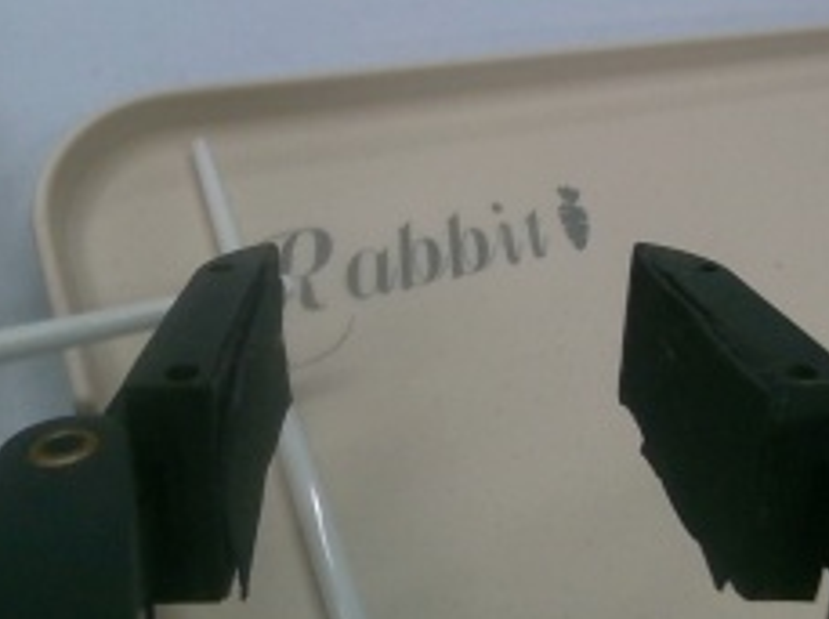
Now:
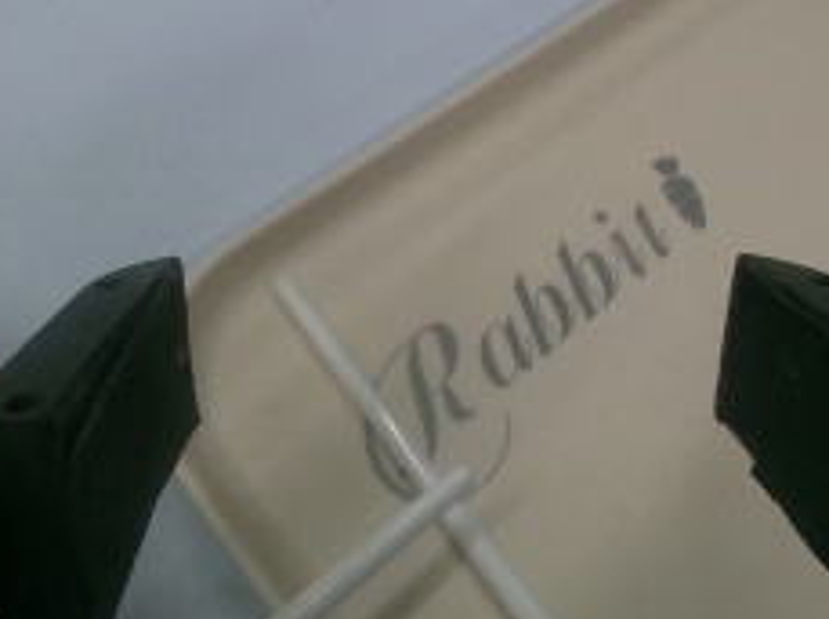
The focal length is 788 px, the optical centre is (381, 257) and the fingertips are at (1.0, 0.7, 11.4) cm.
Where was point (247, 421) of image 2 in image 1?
[117, 234]
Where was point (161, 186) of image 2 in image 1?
[128, 44]
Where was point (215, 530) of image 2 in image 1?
[43, 265]
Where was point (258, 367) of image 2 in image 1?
[150, 200]
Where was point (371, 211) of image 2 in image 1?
[301, 127]
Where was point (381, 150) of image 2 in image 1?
[329, 79]
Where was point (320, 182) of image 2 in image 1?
[266, 79]
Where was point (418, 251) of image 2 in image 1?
[328, 172]
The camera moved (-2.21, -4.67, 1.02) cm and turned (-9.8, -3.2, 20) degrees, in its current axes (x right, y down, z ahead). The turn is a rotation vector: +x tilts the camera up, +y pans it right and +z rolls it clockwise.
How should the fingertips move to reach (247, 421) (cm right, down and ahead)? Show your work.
Same point in image 1: (117, 234)
Lens distortion: small
With the camera's turn undone = (117, 234) rotated by (9.8, 3.2, -20) degrees = (147, 186)
Shift in y = 186 - 421 = -235 px
Pixels from centre = 186 - 257 = -71 px
Depth = (focal length · move down - pixels from centre · move ahead) / shift = (788 · (-4.67) - (-71) · 1.02) / (-235) = (-3679.96 - (-72.42)) / (-235) = -3607.54 / (-235) = 15.4 cm
Right of the camera = (x - centre x) · depth / focal length = (247 - 381) · 15.4 / 788 = -2.6 cm
Down from the camera = (y - centre y) · depth / focal length = (421 - 257) · 15.4 / 788 = 3.2 cm
Offset = (right, down, depth) - fingertips = (-2.6, 3.2, 15.4) - (1.0, 0.7, 11.4) = (-3.6, 2.5, 4.0) cm
Would closing now pinch that exact spot? no
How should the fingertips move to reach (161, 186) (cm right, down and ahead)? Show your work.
Same point in image 1: (128, 44)
Lens distortion: small
With the camera's turn undone = (128, 44) rotated by (9.8, 3.2, -20) degrees = (80, -2)
Shift in y = -2 - 186 = -188 px
Pixels from centre = -2 - 257 = -259 px
Depth = (focal length · move down - pixels from centre · move ahead) / shift = (788 · (-4.67) - (-259) · 1.02) / (-188) = (-3679.96 - (-264.18)) / (-188) = -3415.78 / (-188) = 18.2 cm
Right of the camera = (x - centre x) · depth / focal length = (161 - 381) · 18.2 / 788 = -5.1 cm
Down from the camera = (y - centre y) · depth / focal length = (186 - 257) · 18.2 / 788 = -1.6 cm
Offset = (right, down, depth) - fingertips = (-5.1, -1.6, 18.2) - (1.0, 0.7, 11.4) = (-6.1, -2.3, 6.8) cm
Would closing now pinch that exact spot? no
